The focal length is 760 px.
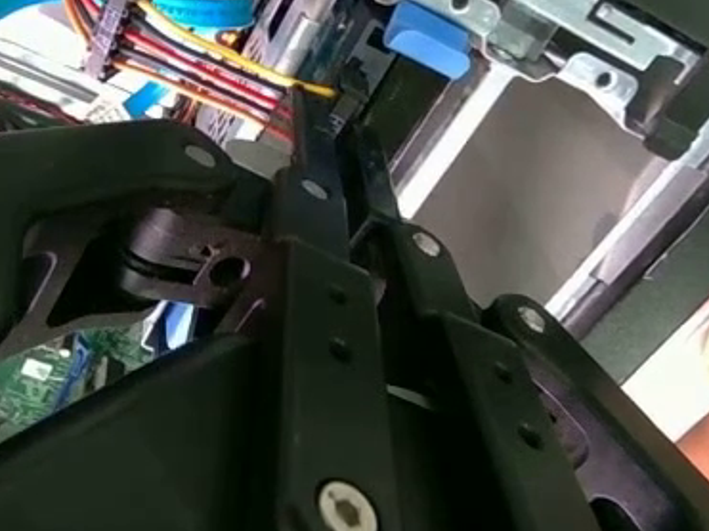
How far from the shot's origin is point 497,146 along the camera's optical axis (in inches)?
10.38

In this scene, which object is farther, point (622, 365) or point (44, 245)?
point (622, 365)

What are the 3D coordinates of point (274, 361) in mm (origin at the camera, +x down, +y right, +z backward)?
(10, -9, -81)

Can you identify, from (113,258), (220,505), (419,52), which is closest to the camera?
(220,505)

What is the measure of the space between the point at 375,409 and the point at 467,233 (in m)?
0.190

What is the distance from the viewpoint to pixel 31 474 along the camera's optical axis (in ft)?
0.204

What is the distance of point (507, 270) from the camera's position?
23.8 cm

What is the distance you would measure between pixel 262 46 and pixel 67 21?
14.0 cm

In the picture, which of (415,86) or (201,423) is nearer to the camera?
(201,423)

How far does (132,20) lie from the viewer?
14.1 cm

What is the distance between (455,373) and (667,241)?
0.299 ft

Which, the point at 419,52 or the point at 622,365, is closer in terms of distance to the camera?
the point at 419,52

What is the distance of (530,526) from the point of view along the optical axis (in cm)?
7.6

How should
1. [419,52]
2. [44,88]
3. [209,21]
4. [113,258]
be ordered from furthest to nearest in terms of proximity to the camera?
1. [44,88]
2. [209,21]
3. [419,52]
4. [113,258]

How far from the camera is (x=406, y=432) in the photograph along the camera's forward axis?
9.2 cm

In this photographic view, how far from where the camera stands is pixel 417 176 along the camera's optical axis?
0.169m

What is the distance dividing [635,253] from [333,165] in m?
0.077

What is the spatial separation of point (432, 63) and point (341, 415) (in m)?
0.090

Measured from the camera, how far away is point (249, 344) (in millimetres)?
90

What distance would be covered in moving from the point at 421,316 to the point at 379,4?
0.237ft

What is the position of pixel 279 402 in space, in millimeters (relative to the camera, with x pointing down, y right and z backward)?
(13, -7, -75)

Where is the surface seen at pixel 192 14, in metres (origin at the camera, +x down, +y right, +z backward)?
(-0.062, -0.040, -0.178)

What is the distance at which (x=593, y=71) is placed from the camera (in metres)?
0.155
